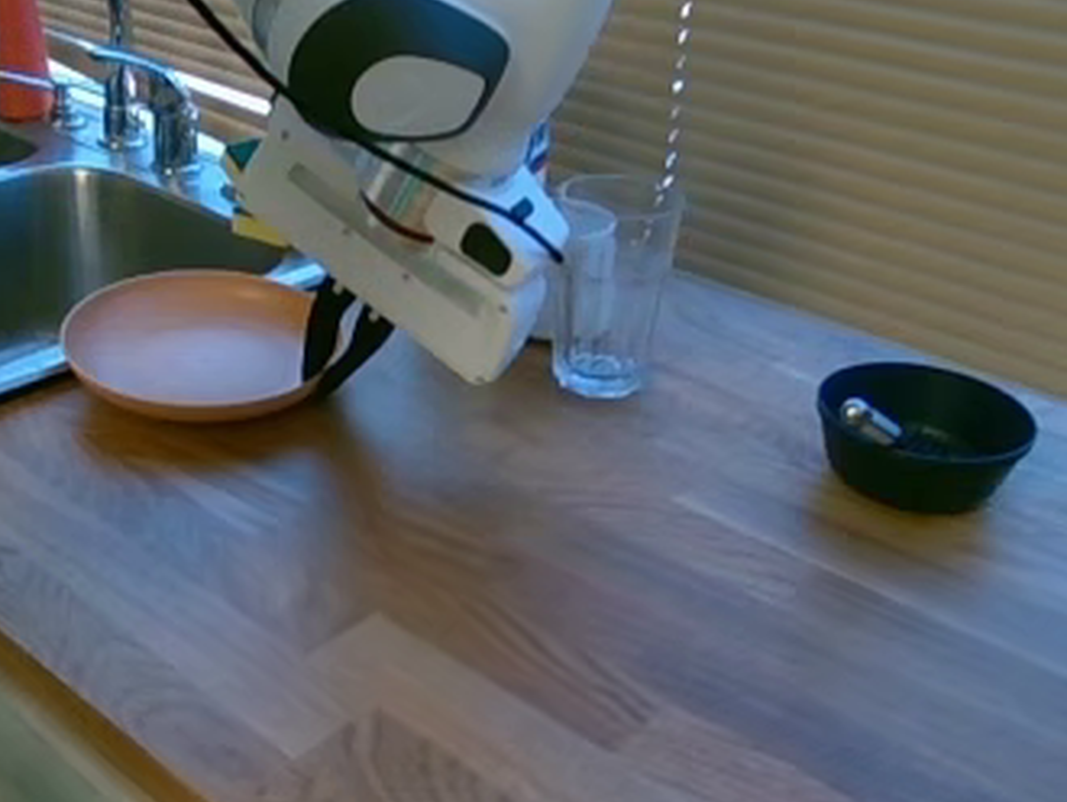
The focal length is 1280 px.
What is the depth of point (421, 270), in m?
0.741
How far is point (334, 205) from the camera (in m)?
0.750
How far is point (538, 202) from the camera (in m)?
0.720
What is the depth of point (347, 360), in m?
0.809
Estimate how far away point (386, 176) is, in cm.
69.0
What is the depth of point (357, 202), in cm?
74.1
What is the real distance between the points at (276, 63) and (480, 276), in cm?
17.4
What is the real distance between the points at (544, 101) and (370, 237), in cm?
14.1
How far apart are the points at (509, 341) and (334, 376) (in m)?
0.141
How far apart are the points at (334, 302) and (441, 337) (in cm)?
7.9
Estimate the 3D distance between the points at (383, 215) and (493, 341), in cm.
9.5
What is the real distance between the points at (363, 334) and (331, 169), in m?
0.106
